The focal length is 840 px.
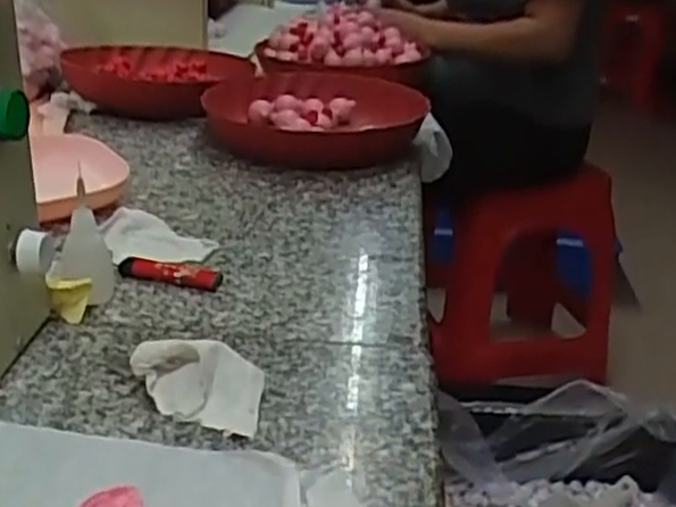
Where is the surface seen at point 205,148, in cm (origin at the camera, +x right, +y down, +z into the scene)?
(-14.4, -11.4, 91.1)

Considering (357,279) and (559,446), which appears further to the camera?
(559,446)

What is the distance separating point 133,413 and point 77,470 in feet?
0.173

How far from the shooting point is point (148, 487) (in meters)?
0.397

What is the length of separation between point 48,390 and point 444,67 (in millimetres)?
967

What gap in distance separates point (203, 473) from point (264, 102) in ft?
2.108

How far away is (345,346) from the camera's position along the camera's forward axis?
0.540 m

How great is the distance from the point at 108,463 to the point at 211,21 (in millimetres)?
1026

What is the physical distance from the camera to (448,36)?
1.328 m

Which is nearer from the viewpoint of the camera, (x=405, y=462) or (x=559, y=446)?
(x=405, y=462)

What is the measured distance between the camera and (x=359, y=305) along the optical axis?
1.951 feet

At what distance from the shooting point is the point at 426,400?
1.579 ft

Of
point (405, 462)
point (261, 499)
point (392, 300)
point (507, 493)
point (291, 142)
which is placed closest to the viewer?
point (261, 499)

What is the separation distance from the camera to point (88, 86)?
3.163 feet

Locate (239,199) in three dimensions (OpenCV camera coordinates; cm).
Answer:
(-9.2, -5.0, 78.1)

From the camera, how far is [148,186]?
801 millimetres

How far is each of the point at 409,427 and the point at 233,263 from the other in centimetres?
24.5

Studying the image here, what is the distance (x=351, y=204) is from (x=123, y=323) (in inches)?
11.50

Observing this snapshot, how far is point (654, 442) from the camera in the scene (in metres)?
1.360

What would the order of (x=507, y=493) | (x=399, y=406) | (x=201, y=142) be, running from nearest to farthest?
(x=399, y=406) < (x=201, y=142) < (x=507, y=493)

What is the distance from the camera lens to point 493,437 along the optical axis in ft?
4.428

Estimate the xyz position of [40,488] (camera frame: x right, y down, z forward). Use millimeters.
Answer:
(-141, 111, 394)

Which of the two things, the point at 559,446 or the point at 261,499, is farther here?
the point at 559,446
